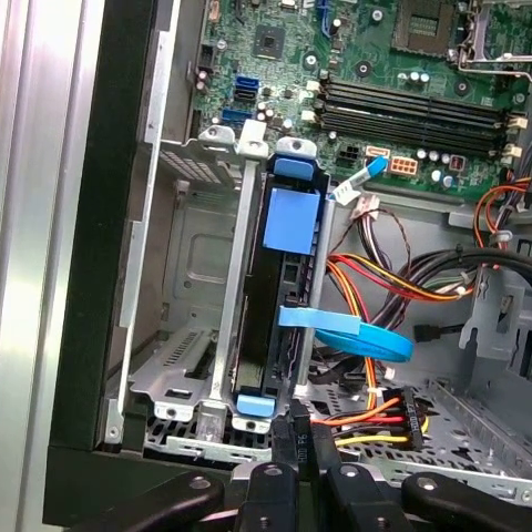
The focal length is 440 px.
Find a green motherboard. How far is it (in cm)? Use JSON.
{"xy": [374, 52], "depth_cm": 31.8}
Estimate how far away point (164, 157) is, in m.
0.234
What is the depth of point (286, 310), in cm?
18.0
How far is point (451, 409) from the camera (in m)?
0.292
